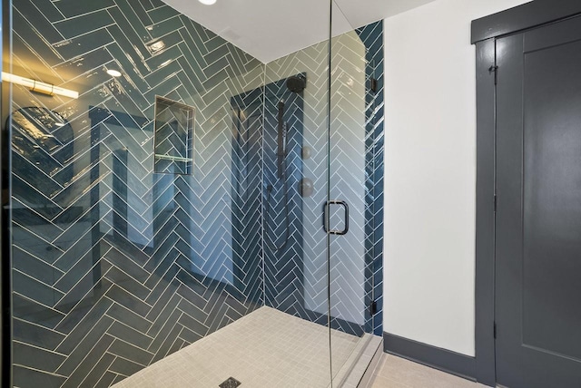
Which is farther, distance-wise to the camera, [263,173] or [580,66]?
[263,173]

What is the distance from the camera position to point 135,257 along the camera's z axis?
1618 millimetres

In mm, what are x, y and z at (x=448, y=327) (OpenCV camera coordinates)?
(1066, 907, 1706)

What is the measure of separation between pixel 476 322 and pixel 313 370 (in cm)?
108

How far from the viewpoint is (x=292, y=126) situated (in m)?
2.10

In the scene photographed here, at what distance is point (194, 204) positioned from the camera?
6.43 ft

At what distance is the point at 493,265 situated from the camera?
1575mm

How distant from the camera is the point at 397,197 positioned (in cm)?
192

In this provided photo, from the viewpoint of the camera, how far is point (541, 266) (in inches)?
56.9

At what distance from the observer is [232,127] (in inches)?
87.3

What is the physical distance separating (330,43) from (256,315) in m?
2.31

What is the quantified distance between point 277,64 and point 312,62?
17.5 inches

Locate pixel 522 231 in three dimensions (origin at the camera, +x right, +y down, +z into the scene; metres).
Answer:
(1.38, 0.22, 1.50)

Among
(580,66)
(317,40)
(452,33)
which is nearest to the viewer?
(580,66)

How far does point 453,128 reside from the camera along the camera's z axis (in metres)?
1.71

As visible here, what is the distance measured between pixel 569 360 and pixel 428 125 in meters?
1.54

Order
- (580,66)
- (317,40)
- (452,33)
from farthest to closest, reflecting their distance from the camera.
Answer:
1. (317,40)
2. (452,33)
3. (580,66)

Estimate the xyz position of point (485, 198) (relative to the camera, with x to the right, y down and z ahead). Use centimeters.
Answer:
(124, 3, 160)

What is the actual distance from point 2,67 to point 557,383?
267 centimetres

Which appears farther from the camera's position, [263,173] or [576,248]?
[263,173]

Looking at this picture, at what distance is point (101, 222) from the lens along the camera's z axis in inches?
58.0

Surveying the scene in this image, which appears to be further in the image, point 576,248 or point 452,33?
point 452,33

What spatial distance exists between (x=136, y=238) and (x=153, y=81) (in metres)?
1.06
